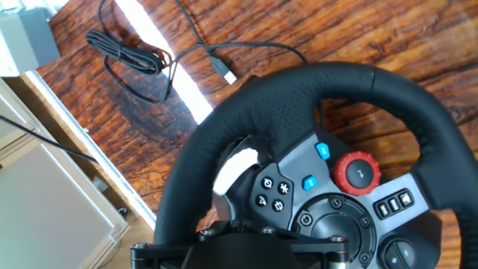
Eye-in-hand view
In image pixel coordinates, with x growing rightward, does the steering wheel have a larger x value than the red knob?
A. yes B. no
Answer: B.
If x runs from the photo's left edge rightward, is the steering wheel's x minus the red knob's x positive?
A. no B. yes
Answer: A.
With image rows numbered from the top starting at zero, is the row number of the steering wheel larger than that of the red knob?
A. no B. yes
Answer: A.
